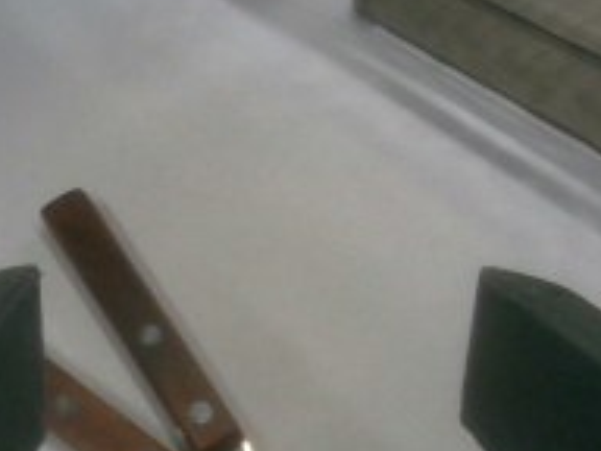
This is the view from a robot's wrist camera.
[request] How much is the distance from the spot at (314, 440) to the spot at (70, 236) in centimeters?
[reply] 9.4 centimetres
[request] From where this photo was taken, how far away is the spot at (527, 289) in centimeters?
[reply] 9.7 centimetres
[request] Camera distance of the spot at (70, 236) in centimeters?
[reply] 20.1 centimetres
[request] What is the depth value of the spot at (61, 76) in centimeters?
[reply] 25.8 centimetres
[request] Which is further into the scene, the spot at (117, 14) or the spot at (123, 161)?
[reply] the spot at (117, 14)
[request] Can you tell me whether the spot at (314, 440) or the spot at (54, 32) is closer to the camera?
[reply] the spot at (314, 440)
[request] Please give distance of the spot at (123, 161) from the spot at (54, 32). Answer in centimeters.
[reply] 8.1 centimetres
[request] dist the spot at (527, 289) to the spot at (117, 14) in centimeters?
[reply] 23.2 centimetres
